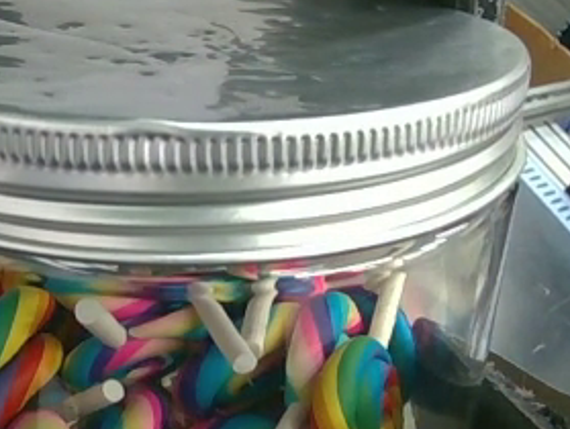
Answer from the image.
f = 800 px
Straight-line distance, the silver screw lid at (188, 86) to pixel (440, 303) in metres? Answer in a sentence.

A straight line from the silver screw lid at (188, 86) to pixel (440, 303) would be 0.036 m long.

Less than 0.06 m from the camera: is that where the silver screw lid at (188, 86) is? (Y/N)

N

what's the real distance pixel (3, 425) to pixel (536, 7)
Measure in metres. Answer in a sentence.

Between pixel (3, 425) and pixel (536, 7), the distance is 3.387 m.

Camera distance of pixel (440, 303) in metres? Answer in a sentence.

Pixel (440, 303) is at a depth of 0.088 m.

How far does the camera sit from pixel (536, 7) in metres? Answer in a sentence.

From the look of it, pixel (536, 7) is 3.220 m from the camera.

camera to pixel (3, 425) distance pls
Measure in metres. Answer in a sentence.

Pixel (3, 425) sits 0.080 m from the camera.

How far away does pixel (231, 329) sit from the point where this was shot in metres? Answer in a sentence.

The camera depth at pixel (231, 329) is 0.076 m.

